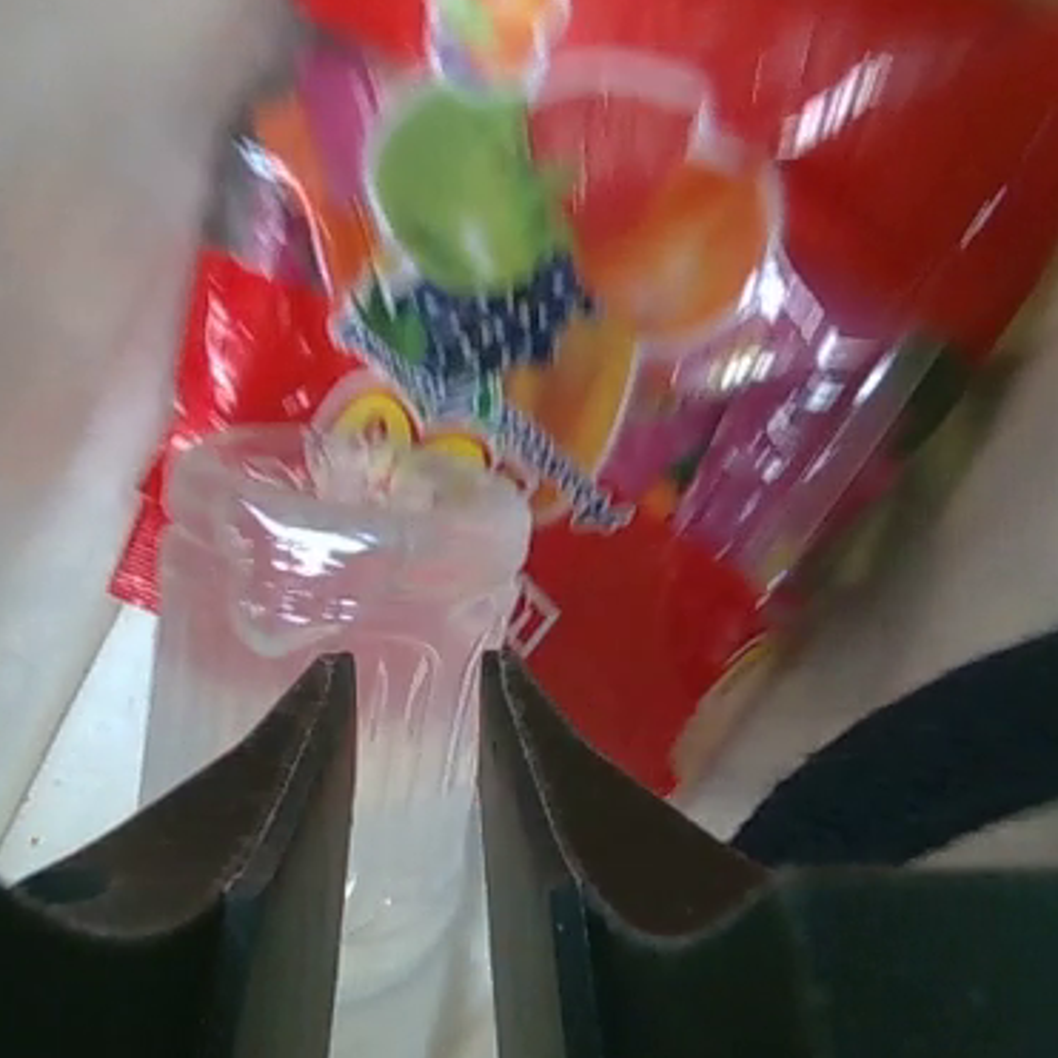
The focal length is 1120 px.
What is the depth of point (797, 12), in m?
0.17
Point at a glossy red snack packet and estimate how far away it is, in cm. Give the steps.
Position in the image: (657, 166)
Endpoints: (290, 84), (923, 429)
Size in pixels = √((923 - 290)² + (429 - 84)²) = 721 px
Real size ≈ 12.5 cm
Depth = focal length · real size / size in pixels = 1120 · 12.5 / 721 = 19.4 cm
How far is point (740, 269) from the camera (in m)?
0.18
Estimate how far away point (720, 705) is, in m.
0.20
